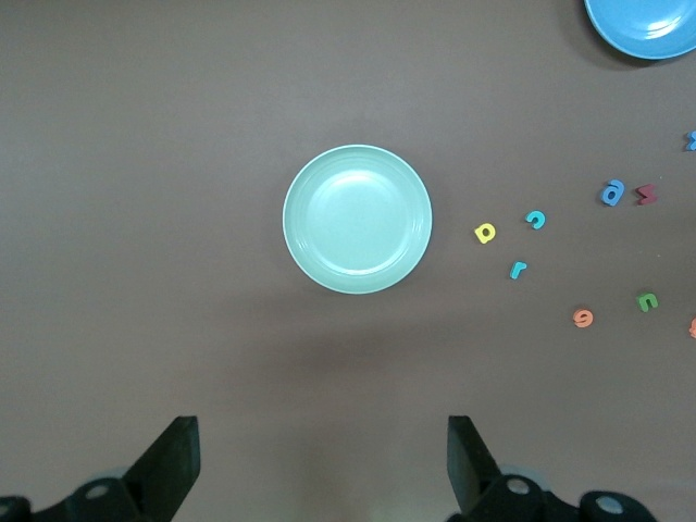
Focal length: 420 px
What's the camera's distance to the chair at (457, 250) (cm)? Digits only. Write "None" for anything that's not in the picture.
None
